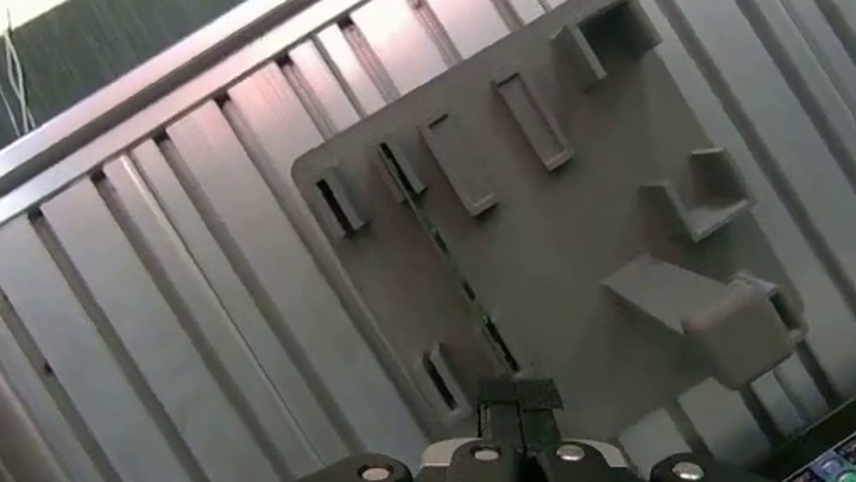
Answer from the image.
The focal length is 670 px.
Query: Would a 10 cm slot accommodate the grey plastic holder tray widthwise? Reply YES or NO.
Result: NO
